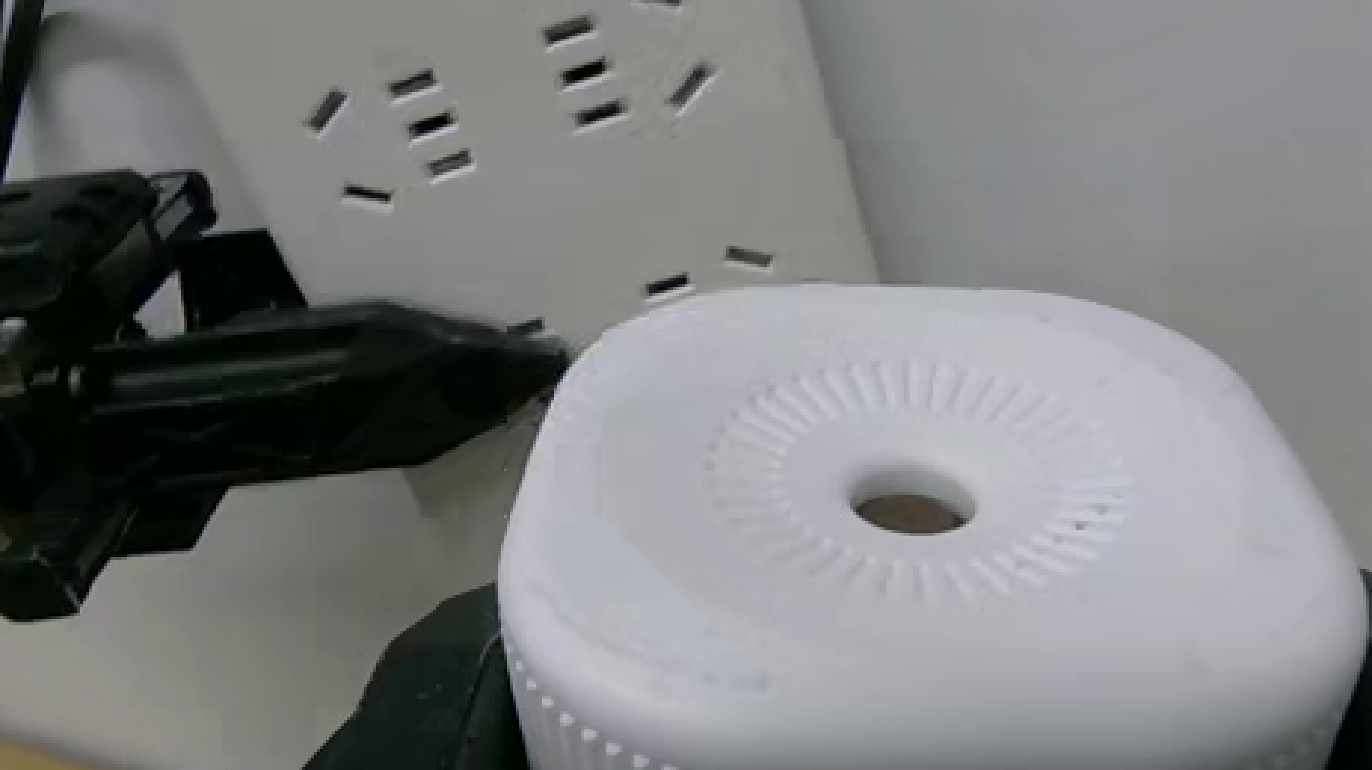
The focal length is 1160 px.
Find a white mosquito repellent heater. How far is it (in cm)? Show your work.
Pixel: (931, 617)
Edge pixels: (520, 712), (1340, 712)
Span in pixels = 1340 - 520 = 820 px
Actual span ~ 5.0 cm
Depth = focal length * actual span / span in pixels = 1160 * 5.0 / 820 = 7.1 cm
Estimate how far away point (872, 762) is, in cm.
6.3
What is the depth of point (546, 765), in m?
0.073
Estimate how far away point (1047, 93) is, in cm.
19.1
